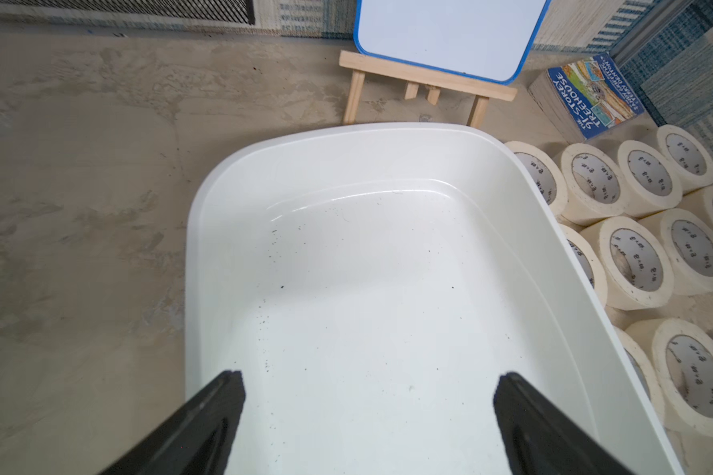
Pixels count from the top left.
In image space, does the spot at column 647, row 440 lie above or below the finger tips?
Below
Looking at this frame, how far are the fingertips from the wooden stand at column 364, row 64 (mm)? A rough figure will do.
About 300 mm
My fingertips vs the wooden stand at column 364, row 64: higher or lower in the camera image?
Lower
